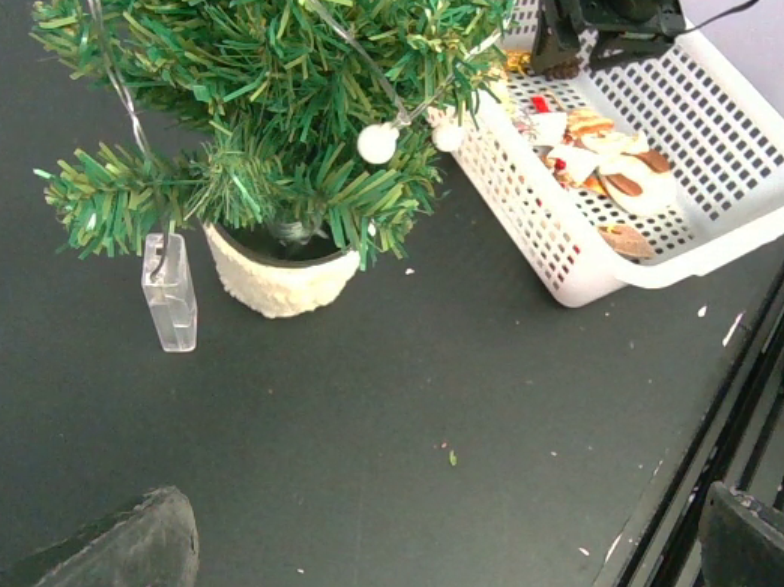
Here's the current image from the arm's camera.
1. Which side of centre, right or left, is the only one the tree is present in?
Left.
2. A point one quarter of the way from the white ball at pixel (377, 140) toward the tree lies on which side of the white ball, left or right?
Left.
